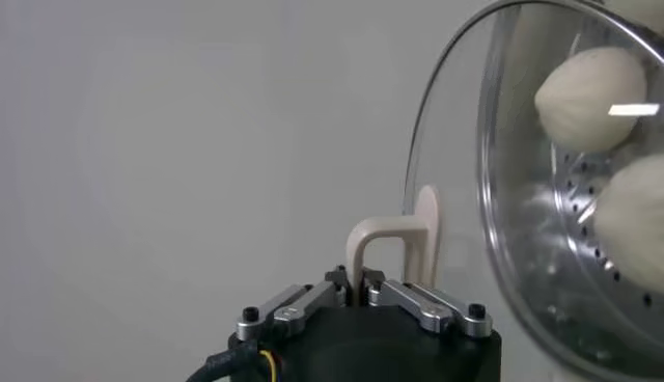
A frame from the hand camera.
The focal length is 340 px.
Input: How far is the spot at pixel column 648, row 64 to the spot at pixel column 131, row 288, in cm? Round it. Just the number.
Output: 73
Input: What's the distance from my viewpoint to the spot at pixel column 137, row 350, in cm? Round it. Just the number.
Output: 63
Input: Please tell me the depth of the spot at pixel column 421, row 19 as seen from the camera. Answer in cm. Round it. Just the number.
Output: 49
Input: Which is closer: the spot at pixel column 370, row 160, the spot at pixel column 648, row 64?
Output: spot at pixel column 648, row 64
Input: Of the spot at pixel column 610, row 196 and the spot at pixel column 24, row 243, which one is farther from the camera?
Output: spot at pixel column 24, row 243
